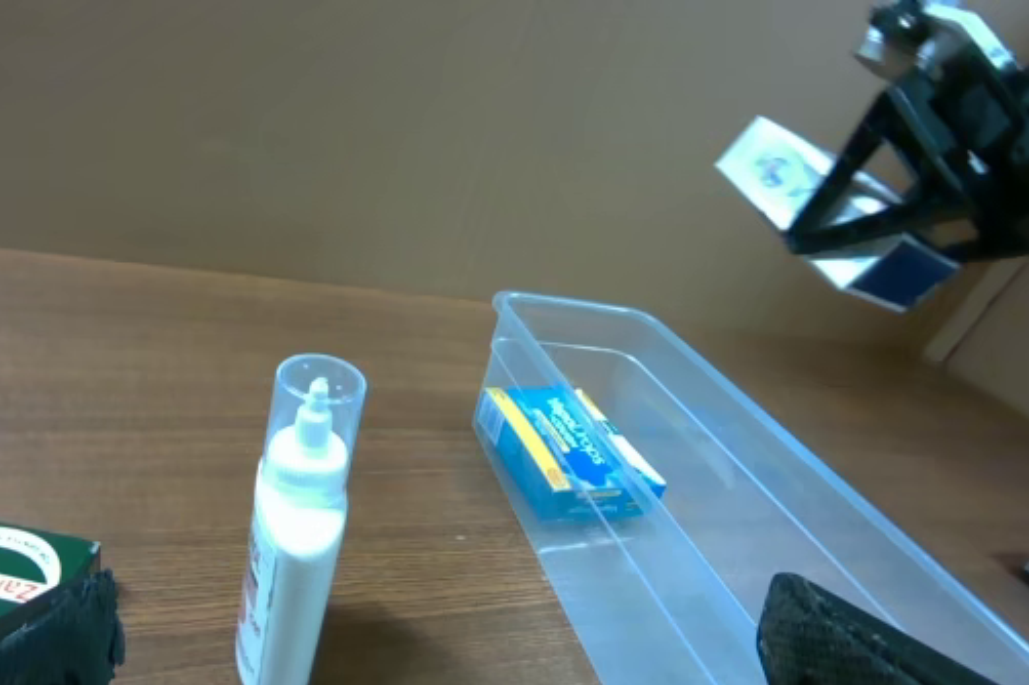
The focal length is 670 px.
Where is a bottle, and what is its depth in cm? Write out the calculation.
Location: (300, 515)
Opposite edges: (251, 526), (340, 539)
Span in the image = sqrt((340 - 251)^2 + (539 - 526)^2) = 90 px
True span: about 3.0 cm
Depth = focal length * true span / span in the image = 670 * 3.0 / 90 = 22.3 cm
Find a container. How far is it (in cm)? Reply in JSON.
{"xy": [659, 575], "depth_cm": 27.1}
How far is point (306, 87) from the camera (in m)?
0.530
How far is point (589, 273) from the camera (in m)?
0.712
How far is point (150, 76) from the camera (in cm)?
49.5
